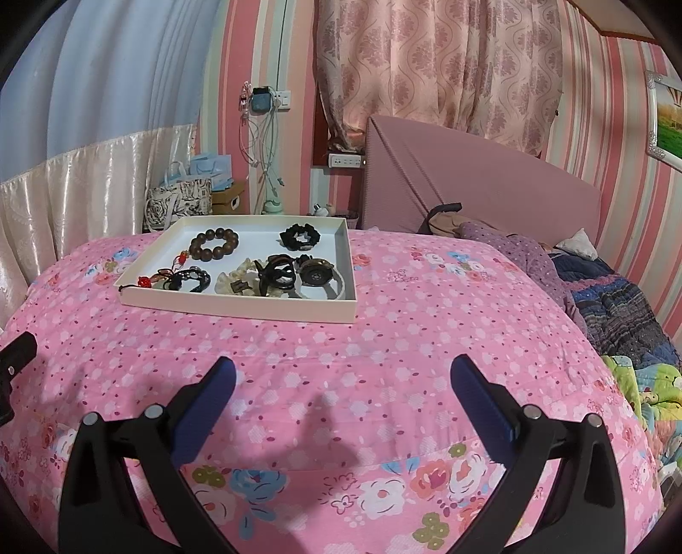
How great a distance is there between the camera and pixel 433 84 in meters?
0.903

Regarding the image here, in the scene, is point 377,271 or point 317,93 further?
point 317,93

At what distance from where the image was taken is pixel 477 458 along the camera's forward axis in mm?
159

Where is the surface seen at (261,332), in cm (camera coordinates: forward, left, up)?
(27.5, 8.8, -5.8)

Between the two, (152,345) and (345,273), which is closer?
(152,345)

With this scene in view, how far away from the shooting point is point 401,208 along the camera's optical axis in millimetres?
1122

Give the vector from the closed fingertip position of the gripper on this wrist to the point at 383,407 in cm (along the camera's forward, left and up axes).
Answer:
(7.9, -3.6, -7.5)

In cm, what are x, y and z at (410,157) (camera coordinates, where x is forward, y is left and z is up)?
(104.0, -30.4, 53.5)

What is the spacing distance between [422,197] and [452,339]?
3.199ft

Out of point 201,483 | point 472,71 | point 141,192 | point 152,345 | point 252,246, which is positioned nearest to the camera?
point 201,483

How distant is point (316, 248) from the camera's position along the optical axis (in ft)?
1.446

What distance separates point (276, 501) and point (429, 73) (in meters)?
1.387

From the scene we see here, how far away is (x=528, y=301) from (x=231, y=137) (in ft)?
4.066

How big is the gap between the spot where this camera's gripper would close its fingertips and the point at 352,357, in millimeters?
135

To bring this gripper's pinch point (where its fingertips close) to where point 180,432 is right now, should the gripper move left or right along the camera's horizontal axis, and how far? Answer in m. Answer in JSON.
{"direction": "left", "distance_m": 0.050}

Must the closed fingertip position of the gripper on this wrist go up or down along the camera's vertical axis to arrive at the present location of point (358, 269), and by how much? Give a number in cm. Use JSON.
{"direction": "up", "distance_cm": 5.2}

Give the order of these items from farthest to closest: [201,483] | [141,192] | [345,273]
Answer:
[141,192], [345,273], [201,483]

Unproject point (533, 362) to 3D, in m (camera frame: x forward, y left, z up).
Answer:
(0.246, -0.234, -0.100)

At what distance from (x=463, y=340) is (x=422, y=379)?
8.1 cm

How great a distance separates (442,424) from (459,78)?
1.358 m

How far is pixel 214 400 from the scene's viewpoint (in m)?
0.084

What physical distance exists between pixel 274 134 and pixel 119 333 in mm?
1055

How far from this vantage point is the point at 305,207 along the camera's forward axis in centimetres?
122.4

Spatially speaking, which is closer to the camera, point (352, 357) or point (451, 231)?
point (352, 357)

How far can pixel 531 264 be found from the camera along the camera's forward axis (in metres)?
0.823

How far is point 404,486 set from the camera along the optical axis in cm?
14.5

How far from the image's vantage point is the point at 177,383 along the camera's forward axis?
0.201 m
